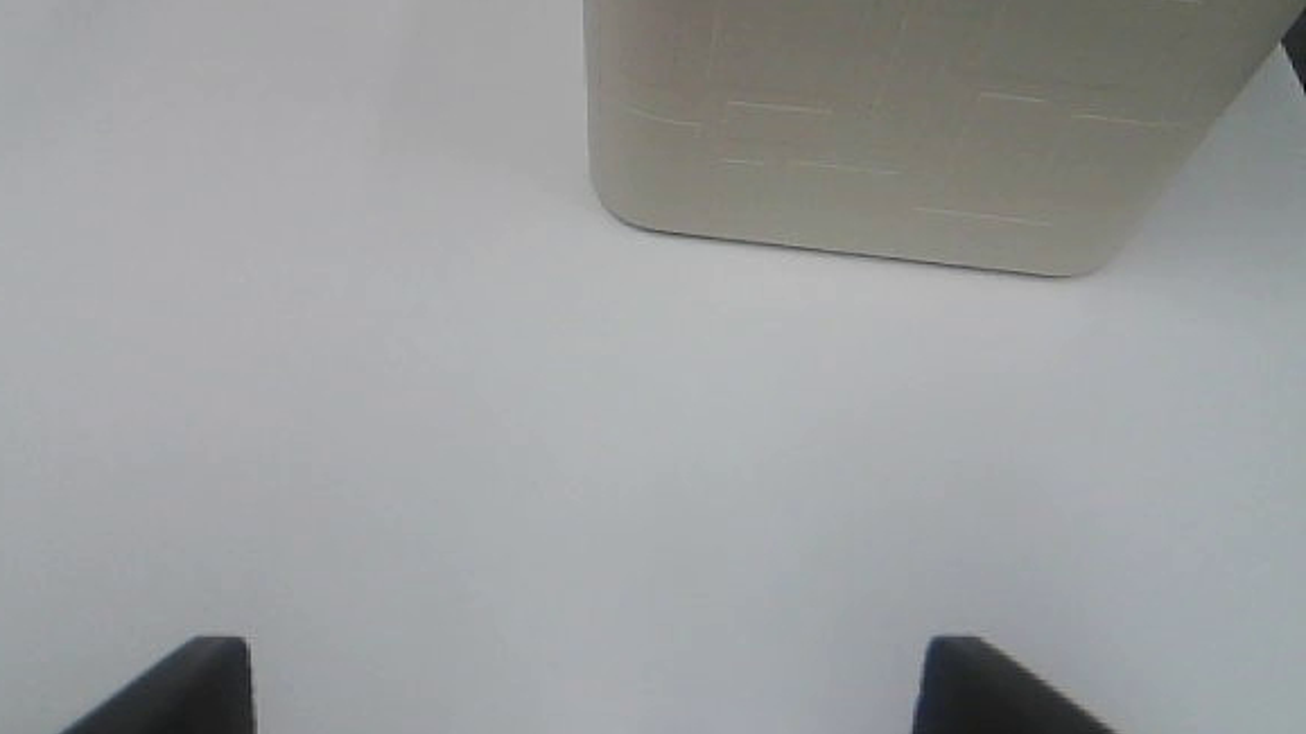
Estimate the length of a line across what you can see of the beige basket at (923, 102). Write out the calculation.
Actual size ≈ 17.2 cm
Edge pixels: (588, 99), (1234, 99)
Apparent size = 1234 - 588 = 646 px
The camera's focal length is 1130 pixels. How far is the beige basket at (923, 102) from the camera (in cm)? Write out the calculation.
Distance from the camera = focal length * actual size / apparent size = 1130 * 17.2 / 646 = 30.1 cm
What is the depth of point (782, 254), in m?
0.376
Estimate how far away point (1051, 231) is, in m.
0.349
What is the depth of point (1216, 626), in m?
0.300
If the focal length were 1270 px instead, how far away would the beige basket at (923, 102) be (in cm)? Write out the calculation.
Distance from the camera = focal length * actual size / apparent size = 1270 * 17.2 / 646 = 33.8 cm
